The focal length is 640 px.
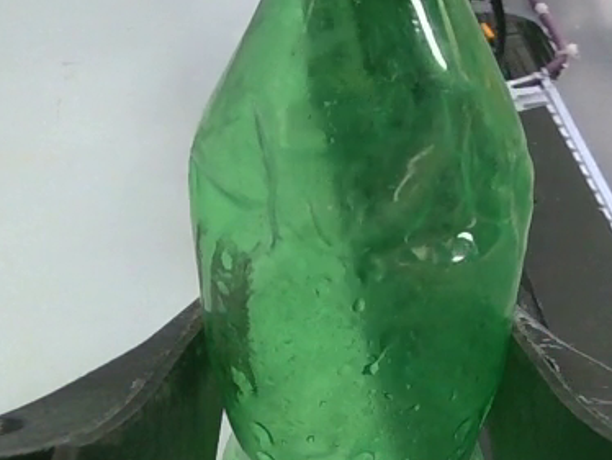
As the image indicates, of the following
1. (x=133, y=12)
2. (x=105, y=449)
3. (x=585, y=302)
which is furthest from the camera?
(x=133, y=12)

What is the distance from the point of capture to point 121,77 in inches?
18.69

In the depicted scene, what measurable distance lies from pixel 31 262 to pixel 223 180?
1.053 ft

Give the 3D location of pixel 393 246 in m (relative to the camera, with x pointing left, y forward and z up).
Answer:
(-0.013, 0.095, -0.002)

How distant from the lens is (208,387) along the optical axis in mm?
127

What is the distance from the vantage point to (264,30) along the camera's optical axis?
98 millimetres

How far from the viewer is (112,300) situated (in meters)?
0.364

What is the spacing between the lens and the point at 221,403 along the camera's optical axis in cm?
13.7

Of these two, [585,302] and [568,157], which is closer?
[585,302]

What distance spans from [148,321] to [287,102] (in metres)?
0.282

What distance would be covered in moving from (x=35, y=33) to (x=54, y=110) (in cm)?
9.7

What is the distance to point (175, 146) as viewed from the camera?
42.9 centimetres

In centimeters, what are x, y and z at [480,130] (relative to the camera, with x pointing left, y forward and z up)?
(-2.7, 9.6, 1.5)

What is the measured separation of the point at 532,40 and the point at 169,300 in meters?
0.308

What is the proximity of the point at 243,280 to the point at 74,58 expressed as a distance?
1.457 ft

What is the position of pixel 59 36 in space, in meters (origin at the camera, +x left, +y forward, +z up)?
(0.189, 0.511, 0.149)

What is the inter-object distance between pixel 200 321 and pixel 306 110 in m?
0.053

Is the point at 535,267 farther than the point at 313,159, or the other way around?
the point at 535,267

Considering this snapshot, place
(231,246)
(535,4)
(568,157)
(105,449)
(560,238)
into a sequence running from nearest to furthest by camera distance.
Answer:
(105,449) < (231,246) < (560,238) < (568,157) < (535,4)

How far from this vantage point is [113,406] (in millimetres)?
87

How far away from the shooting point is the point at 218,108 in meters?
0.103

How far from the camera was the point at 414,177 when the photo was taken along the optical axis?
0.304 feet
